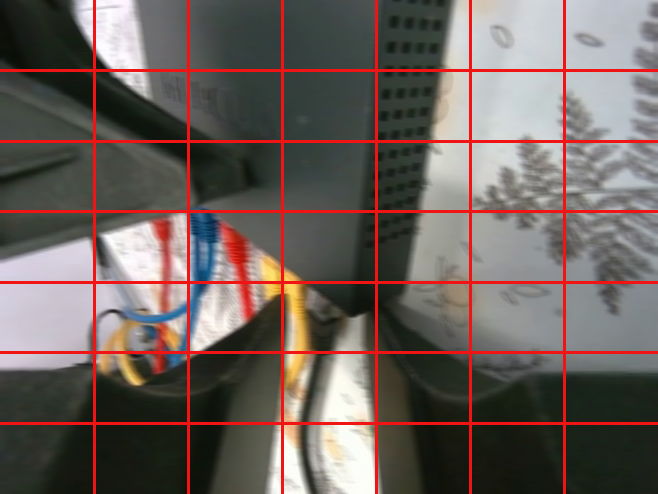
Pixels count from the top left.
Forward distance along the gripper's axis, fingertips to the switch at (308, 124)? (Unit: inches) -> 0.7
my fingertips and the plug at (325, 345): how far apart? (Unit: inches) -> 1.1
